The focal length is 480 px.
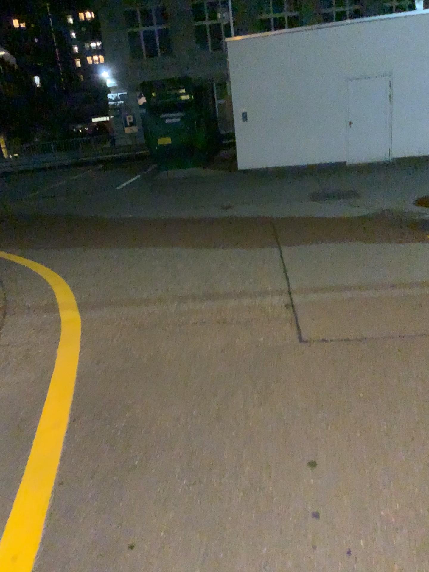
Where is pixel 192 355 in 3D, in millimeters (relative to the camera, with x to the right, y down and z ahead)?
(-137, 484, 3049)

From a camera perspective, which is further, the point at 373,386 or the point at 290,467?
the point at 373,386

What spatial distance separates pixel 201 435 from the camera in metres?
2.26

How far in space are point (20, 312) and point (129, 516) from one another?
9.36ft

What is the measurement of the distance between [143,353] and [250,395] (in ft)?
3.04

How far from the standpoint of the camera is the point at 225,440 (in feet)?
7.25

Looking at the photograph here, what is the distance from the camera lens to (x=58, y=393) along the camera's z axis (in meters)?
2.80

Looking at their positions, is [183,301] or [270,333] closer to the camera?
[270,333]

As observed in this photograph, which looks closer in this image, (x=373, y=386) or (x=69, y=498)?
(x=69, y=498)

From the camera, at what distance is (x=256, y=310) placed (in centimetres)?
364

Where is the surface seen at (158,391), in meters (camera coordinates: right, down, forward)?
(-0.31, 0.63, 2.68)

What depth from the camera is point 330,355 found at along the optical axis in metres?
2.85

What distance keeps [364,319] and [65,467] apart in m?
2.12

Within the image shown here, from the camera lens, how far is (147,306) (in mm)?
4016

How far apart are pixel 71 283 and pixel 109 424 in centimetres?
267

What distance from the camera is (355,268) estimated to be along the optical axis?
4.41 metres

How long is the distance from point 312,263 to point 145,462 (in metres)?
3.03

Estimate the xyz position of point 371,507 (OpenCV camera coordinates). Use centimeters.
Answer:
(58, 84, 176)

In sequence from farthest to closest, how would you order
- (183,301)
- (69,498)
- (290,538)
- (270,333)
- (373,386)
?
(183,301) → (270,333) → (373,386) → (69,498) → (290,538)

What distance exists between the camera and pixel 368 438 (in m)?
2.11

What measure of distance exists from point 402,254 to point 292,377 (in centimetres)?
257

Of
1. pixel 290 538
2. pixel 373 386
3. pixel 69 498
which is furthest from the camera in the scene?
pixel 373 386

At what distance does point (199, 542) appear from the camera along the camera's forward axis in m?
1.70
